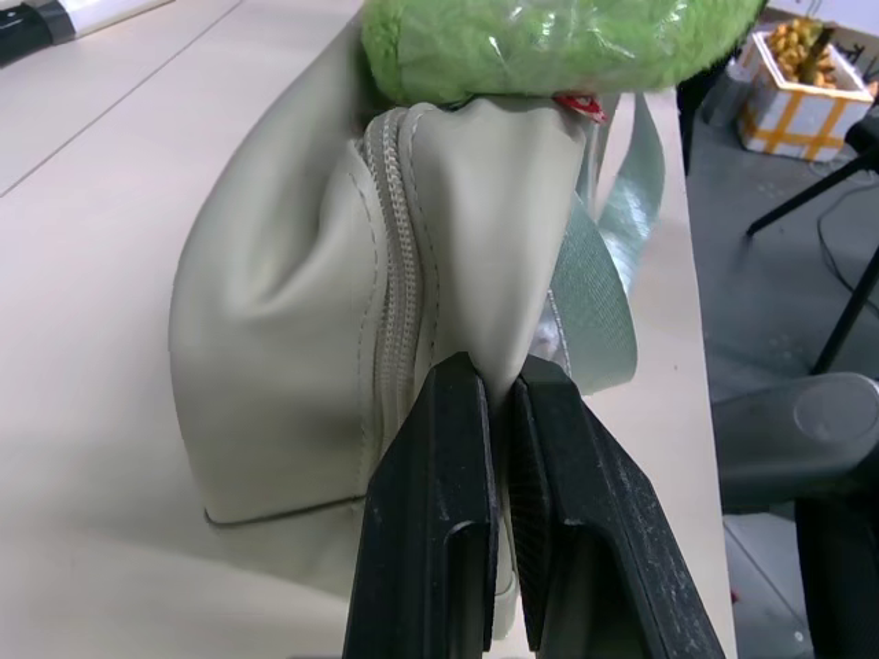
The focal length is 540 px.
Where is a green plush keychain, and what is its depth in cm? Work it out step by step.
Position in the image: (437, 51)
Edge pixels: (367, 52), (725, 52)
Size in the image = 725 − 367 = 358 px
Real size ≈ 7.2 cm
Distance from the camera = focal length × real size / size in the image = 540 × 7.2 / 358 = 10.9 cm
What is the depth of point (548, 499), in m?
0.063
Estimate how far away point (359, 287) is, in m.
0.104
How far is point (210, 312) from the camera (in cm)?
10.3
